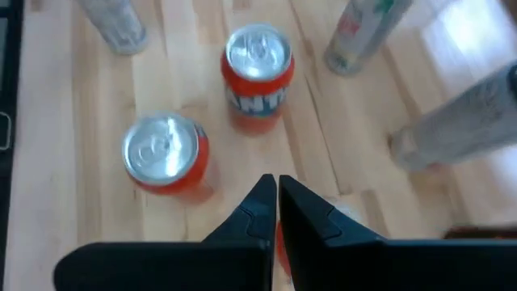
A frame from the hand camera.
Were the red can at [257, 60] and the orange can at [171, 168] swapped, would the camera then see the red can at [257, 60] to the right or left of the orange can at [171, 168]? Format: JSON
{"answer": "left"}
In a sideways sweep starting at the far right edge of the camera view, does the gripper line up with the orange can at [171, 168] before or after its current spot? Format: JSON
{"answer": "after"}
